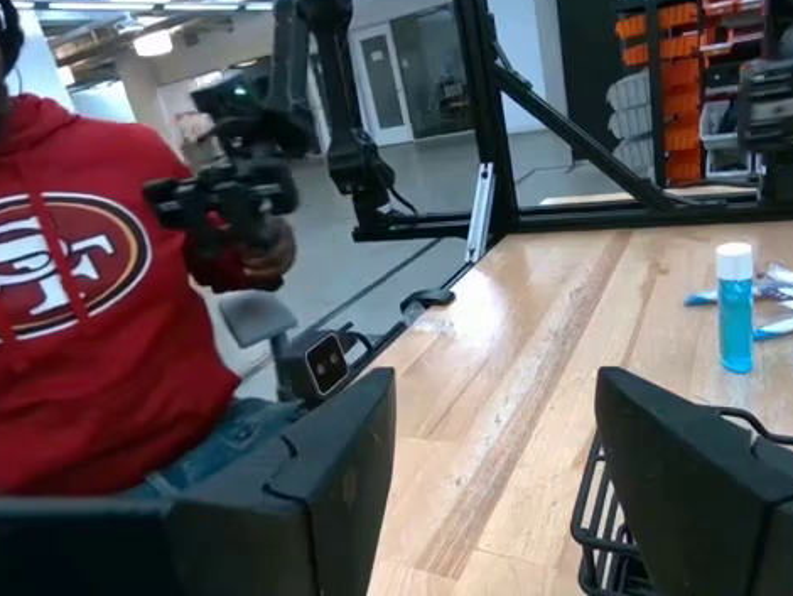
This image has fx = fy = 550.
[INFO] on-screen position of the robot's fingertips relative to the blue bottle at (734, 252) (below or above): below
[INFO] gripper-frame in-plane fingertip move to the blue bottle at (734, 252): right: 18.5 centimetres, down: 4.6 centimetres
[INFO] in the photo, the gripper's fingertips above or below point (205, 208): below
